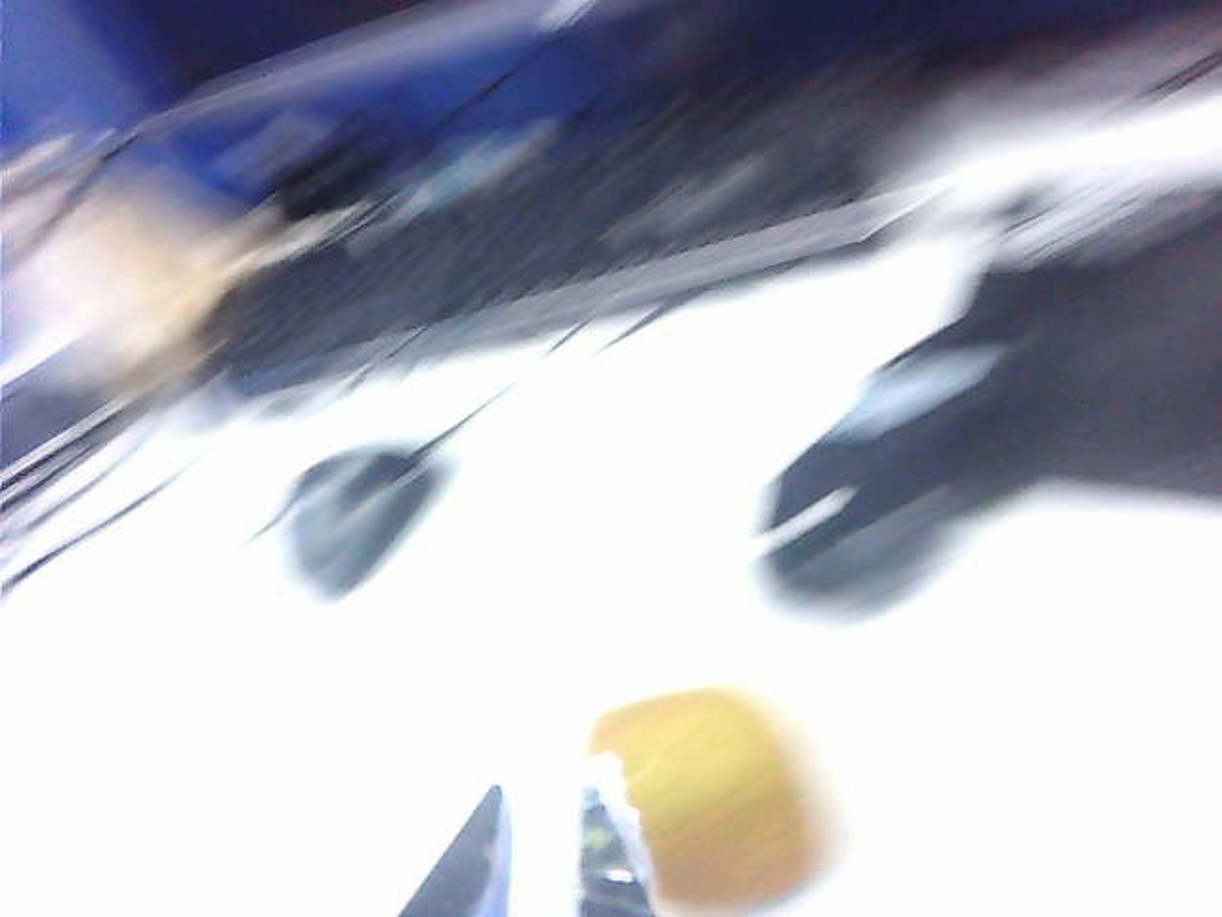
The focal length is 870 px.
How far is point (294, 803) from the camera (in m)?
0.30
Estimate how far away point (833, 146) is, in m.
0.42
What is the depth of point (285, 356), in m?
0.49
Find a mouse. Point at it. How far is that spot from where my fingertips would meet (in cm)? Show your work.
Where the fingertips would meet: at (540, 794), depth ≈ 9.6 cm
Mouse: at (358, 501), depth ≈ 36.8 cm
Ahead = object depth - fingertip depth = 36.8 - 9.6 = 27.2 cm
Right of the fingertips ≈ -10.3 cm
Down from the fingertips ≈ -1.8 cm
Straight-line distance = sqrt(ahead^2 + right^2 + down^2) = sqrt(27.2^2 + (-10.3)^2 + (-1.8)^2) = 29.1 cm
